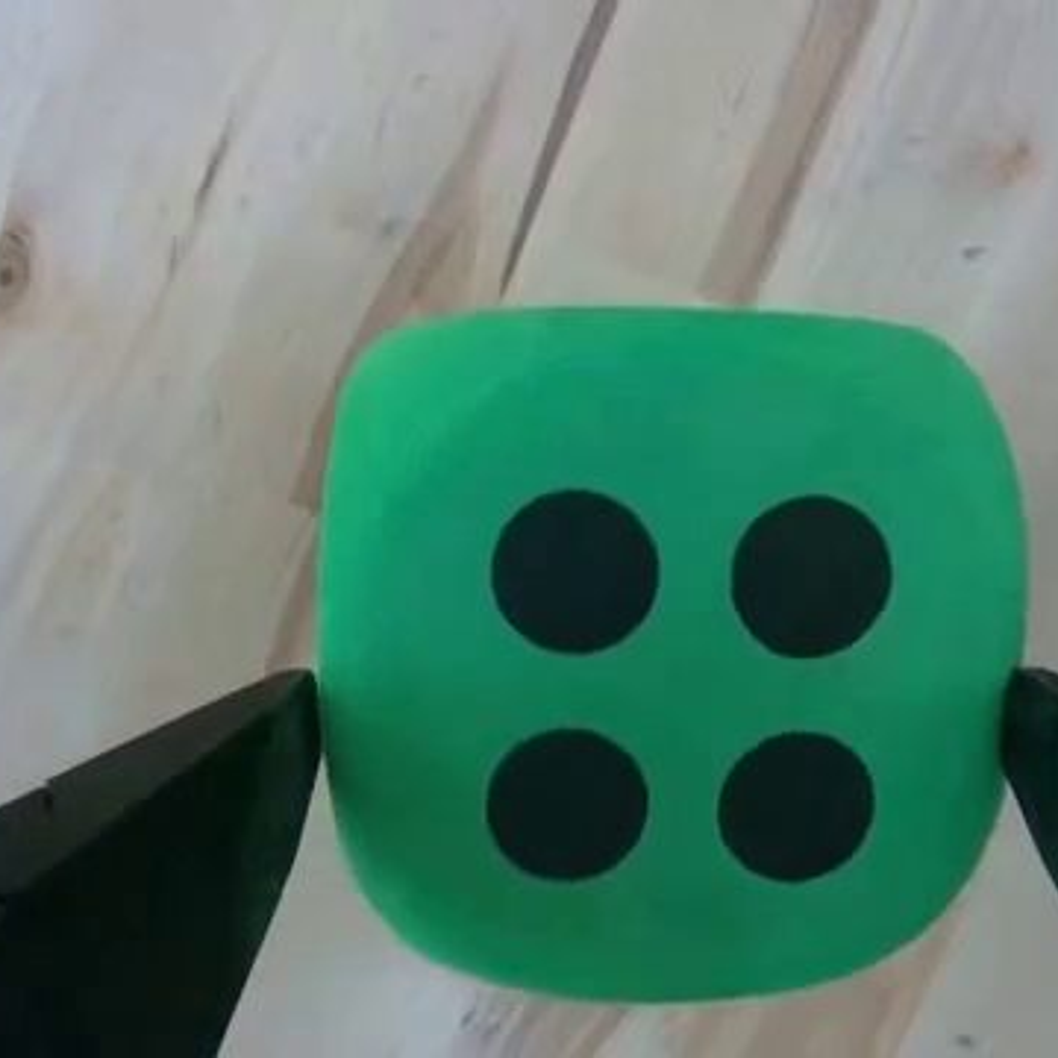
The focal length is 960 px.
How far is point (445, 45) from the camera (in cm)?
16.7
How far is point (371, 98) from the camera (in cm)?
16.7
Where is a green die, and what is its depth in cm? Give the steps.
Pixel: (677, 553)
Opposite edges: (321, 655), (1018, 655)
Size in pixels = 1018 - 321 = 697 px
True size: about 7.3 cm
Distance = focal length * true size / size in pixels = 960 * 7.3 / 697 = 10.1 cm
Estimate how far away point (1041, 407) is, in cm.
17.9
